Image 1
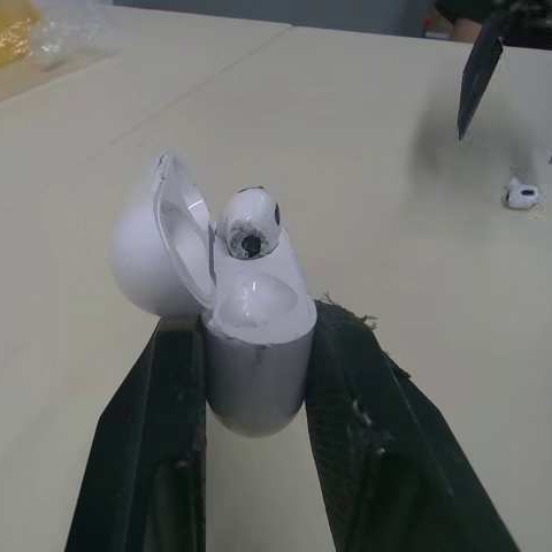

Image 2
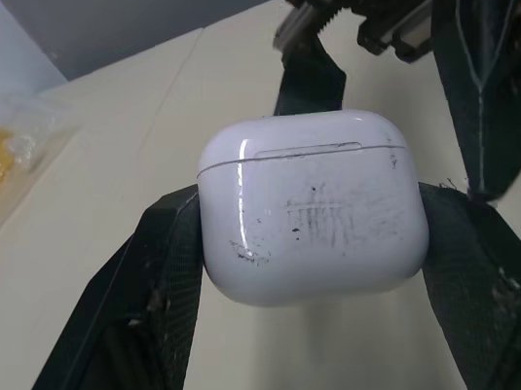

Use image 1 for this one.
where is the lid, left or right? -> Left.
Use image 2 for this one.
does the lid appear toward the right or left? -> Right.
